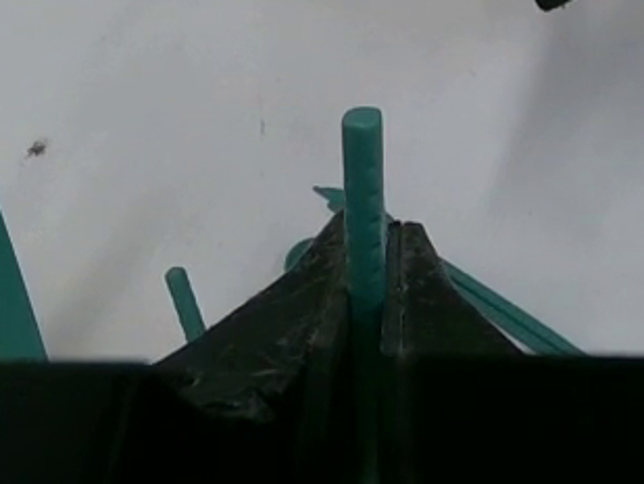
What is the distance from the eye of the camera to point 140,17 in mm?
550

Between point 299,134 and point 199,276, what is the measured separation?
11.0cm

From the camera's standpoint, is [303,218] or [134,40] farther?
[134,40]

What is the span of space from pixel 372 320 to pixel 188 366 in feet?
0.113

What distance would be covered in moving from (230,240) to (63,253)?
8.8cm

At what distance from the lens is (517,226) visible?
0.468m

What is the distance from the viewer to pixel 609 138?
0.501 m

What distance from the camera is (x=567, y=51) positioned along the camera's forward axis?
53.9 centimetres

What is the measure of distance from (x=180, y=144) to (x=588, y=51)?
0.280 m

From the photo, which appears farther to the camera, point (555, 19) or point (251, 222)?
point (555, 19)

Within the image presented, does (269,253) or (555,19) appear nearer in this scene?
(269,253)

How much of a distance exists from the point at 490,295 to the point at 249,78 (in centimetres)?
20.8

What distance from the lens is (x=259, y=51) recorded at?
0.535 metres

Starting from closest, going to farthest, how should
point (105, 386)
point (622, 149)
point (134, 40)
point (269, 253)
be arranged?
point (105, 386) → point (269, 253) → point (622, 149) → point (134, 40)

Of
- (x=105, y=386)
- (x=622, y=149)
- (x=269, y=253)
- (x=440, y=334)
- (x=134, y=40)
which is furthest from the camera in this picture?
(x=134, y=40)

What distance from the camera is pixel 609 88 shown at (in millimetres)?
523

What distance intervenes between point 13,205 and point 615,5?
42.2 centimetres

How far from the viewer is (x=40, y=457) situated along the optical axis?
0.038 m

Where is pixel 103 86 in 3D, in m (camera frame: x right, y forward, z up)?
(-0.135, 0.518, 0.097)

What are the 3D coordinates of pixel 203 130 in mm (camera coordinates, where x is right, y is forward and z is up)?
(-71, 500, 68)

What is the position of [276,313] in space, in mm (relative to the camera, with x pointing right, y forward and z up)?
(-5, 101, -8)

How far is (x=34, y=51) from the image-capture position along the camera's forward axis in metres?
0.533

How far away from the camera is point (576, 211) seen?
47.3 centimetres
